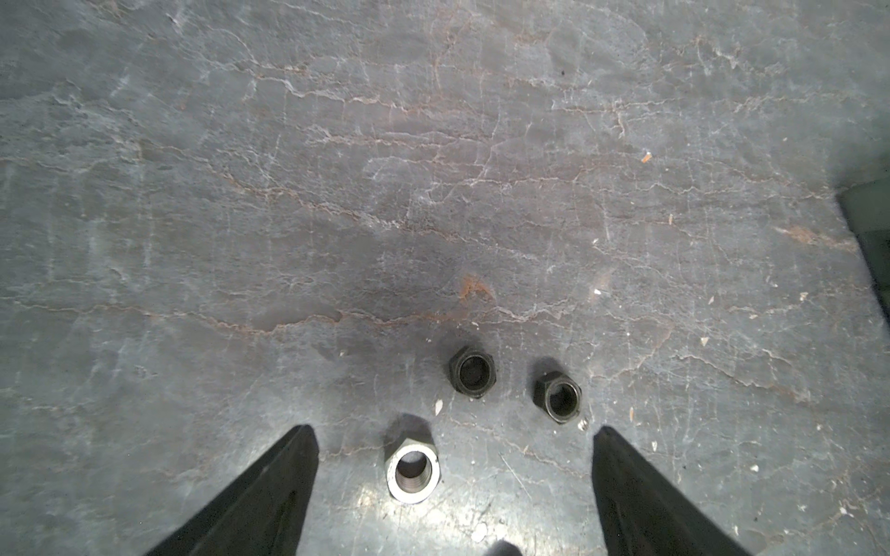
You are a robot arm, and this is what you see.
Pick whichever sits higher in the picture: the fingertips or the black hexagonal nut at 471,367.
In the picture, the black hexagonal nut at 471,367 appears higher than the fingertips.
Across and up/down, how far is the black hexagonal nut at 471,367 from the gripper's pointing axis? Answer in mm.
Aligning the claw with the black hexagonal nut at 471,367 in the gripper's own frame takes 12 millimeters right and 24 millimeters down.
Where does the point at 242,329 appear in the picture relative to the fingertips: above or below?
In the picture, the point at 242,329 is above the fingertips.
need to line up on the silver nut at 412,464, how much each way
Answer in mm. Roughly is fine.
Move the gripper 17 millimeters left and 56 millimeters down.
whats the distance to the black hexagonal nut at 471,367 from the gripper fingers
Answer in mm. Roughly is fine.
Estimated at 63 millimeters.
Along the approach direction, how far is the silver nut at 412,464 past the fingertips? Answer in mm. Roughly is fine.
32 millimeters ahead.
